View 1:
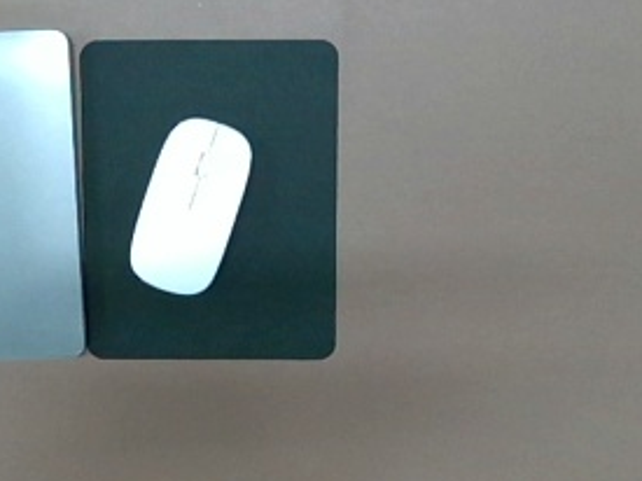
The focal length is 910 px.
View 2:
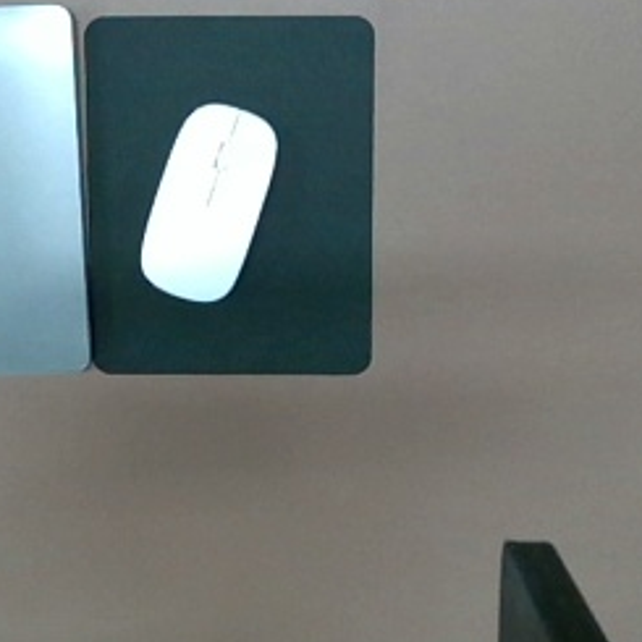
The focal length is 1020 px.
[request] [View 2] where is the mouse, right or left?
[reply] left
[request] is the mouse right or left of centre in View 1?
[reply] left
